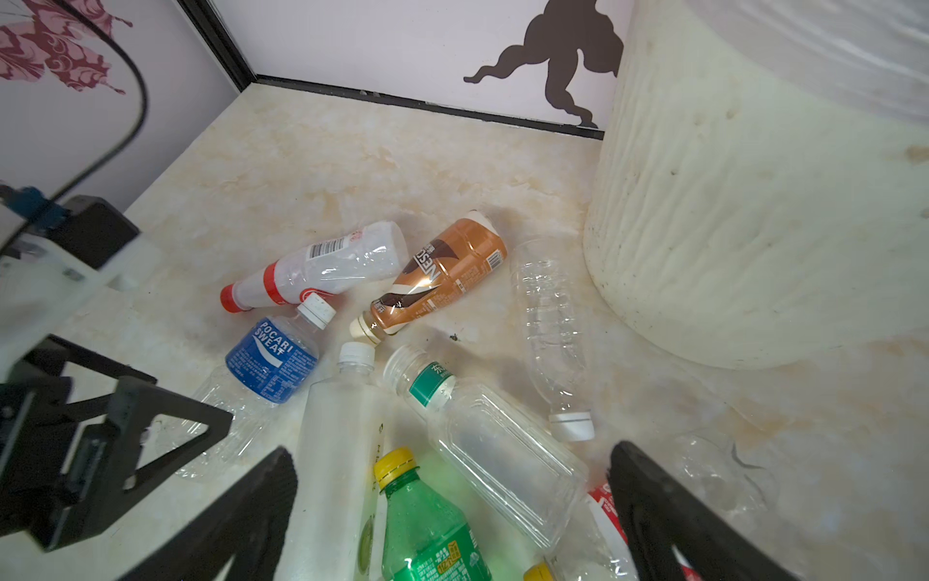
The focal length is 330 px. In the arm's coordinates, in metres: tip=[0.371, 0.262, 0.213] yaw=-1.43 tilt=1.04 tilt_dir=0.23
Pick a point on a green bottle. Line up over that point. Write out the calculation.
Green bottle: pixel (430, 545)
Going straight down, the gripper lands at: (481, 481)
Gap right in the image ≈ -0.033 m
Gap up in the image ≈ -0.032 m
Image right, in the arm's axes = (cos(yaw), sin(yaw)) = (cos(-1.43), sin(-1.43)) = (0.140, -0.990)
Image up, in the arm's axes = (-sin(yaw), cos(yaw)) = (0.990, 0.140)
Move = gap right * image right + gap up * image up = -0.033 * (0.140, -0.990) + (-0.032) * (0.990, 0.140) = (-0.036, 0.028) m
Goal = tip + move = (0.371, 0.262) + (-0.036, 0.028) = (0.335, 0.290) m
Distance to move = sqrt((-0.036)^2 + 0.028^2) = 0.046 m
Lined up already (within 0.02 m)? 0.046 >= 0.02, so no
